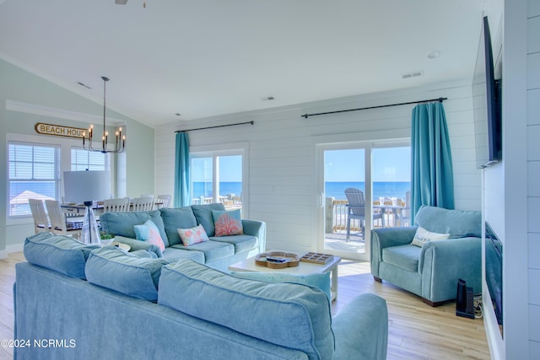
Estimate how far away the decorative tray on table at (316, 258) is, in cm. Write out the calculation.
Edges: (301, 256), (332, 260)
Real size ≈ 31.8 cm
Size in the image = √((332 - 301)² + (260 - 256)²) = 31 px
Focal length ≈ 300 px
Distance = focal length · real size / size in the image = 300 · 31.8 / 31 = 307.7 cm
